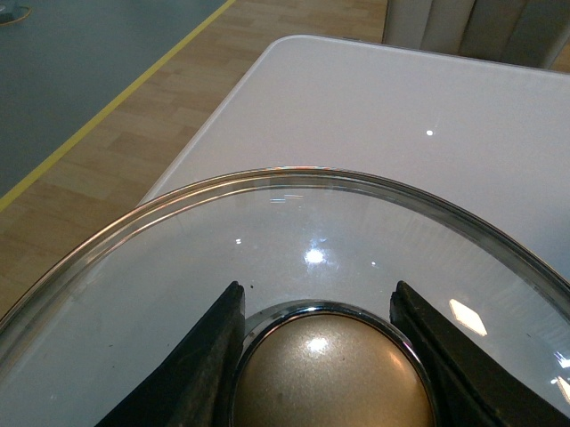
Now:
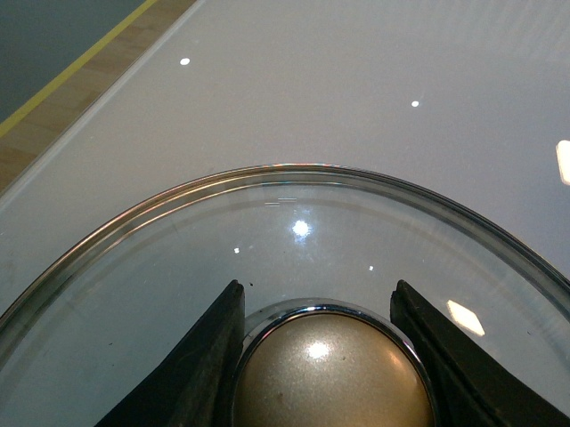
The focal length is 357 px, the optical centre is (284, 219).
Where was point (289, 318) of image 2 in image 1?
moved
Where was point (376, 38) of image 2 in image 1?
[360, 138]
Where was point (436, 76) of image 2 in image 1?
[404, 171]
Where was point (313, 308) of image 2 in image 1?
moved
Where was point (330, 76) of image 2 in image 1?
hidden
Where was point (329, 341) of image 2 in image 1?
moved
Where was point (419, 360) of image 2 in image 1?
on the gripper
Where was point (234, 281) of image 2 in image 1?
on the gripper
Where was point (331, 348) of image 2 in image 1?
moved
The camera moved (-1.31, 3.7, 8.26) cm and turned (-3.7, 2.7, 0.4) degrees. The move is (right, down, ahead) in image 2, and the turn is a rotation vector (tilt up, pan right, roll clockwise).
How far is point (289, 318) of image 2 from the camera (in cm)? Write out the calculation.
In image 1: it moved, so can't triangulate
Depth by eye: about 7.9 cm
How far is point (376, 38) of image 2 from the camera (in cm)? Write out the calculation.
In image 1: (360, 138)
Lens distortion: small
Without the rotation = (360, 138) rotated by (3.7, -2.7, -0.4) degrees = (343, 114)
Parallax in y = 114 - 38 = 76 px
Pixels from centre = 114 - 219 = -105 px
Depth = (focal length * move down - pixels from centre * move ahead) / parallax = (357 * 3.7 - (-105) * 8.26) / 76 = (1320.9 - (-867.3)) / 76 = 2188.2 / 76 = 28.8 cm
